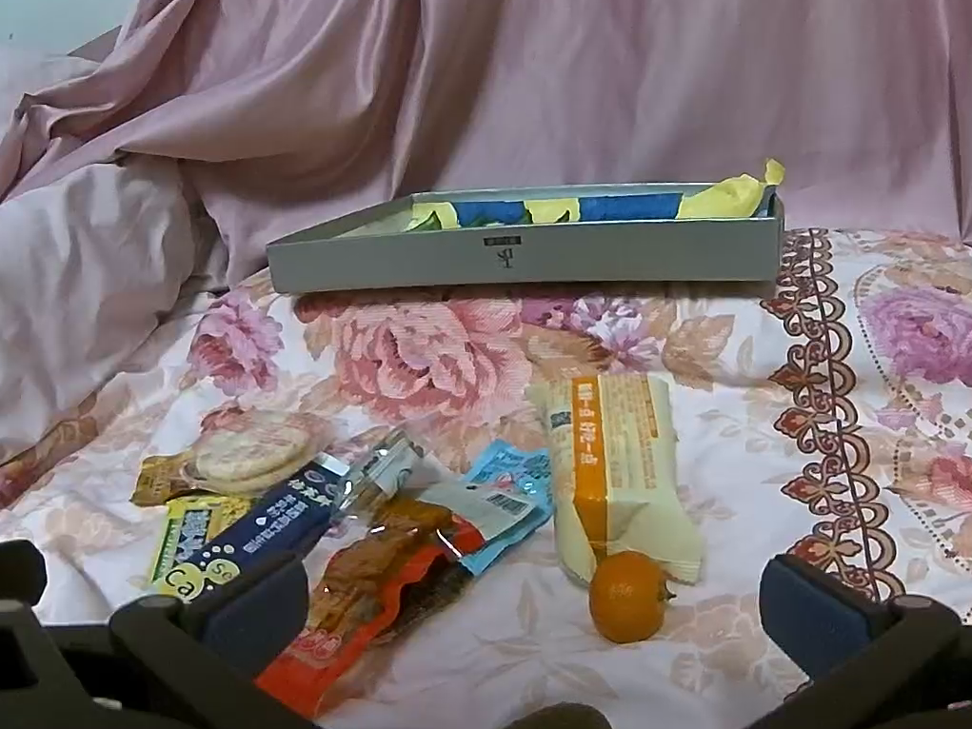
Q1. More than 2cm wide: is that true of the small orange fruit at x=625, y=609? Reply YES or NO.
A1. YES.

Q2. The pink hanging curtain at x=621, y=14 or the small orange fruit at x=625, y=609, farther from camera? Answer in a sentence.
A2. The pink hanging curtain is the farther one.

